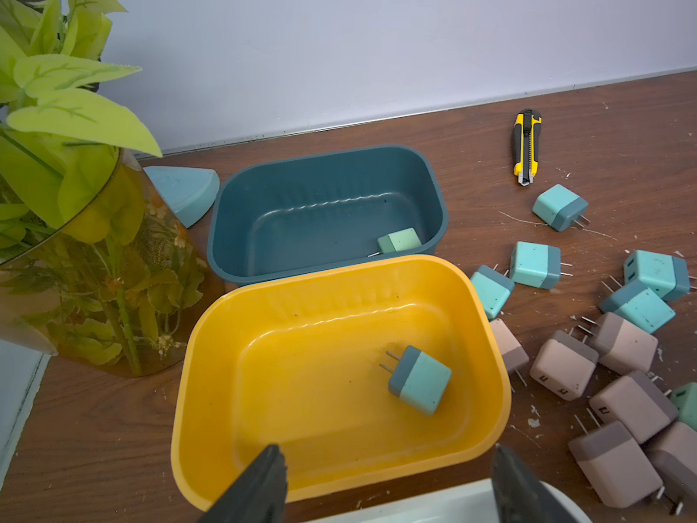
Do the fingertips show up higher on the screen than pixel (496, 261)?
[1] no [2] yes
[1] no
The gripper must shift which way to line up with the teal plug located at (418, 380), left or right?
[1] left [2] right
[2] right
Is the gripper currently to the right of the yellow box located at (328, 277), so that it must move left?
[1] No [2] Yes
[2] Yes
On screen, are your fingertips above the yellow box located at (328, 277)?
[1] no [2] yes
[1] no
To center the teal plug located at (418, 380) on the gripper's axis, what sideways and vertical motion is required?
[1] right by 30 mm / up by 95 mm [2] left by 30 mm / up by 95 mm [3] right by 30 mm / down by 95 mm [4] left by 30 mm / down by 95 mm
[3] right by 30 mm / down by 95 mm
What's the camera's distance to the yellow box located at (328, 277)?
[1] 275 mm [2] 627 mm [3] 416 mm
[1] 275 mm
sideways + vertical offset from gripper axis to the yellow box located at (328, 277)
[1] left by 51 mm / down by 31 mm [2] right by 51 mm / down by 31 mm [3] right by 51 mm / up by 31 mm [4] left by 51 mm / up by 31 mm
[1] left by 51 mm / down by 31 mm
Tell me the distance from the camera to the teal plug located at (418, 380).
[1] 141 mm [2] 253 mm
[2] 253 mm
